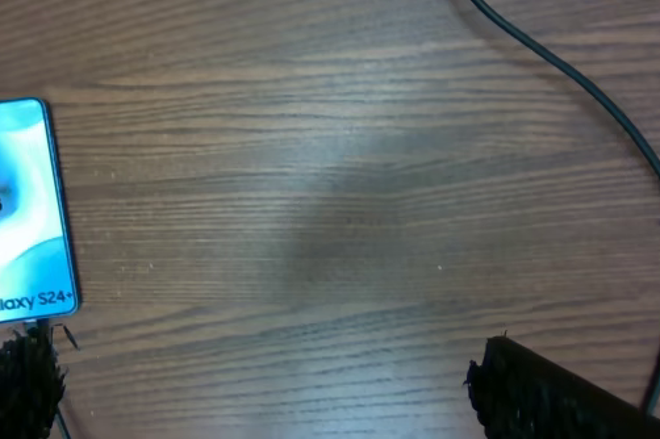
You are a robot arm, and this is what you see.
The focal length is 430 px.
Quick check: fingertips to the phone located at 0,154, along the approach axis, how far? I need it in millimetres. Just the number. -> 216
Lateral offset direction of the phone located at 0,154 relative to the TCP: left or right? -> left
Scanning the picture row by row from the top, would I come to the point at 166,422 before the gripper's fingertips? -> no
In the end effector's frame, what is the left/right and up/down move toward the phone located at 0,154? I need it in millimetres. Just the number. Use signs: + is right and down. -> (-199, 25)
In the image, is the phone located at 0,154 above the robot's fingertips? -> yes
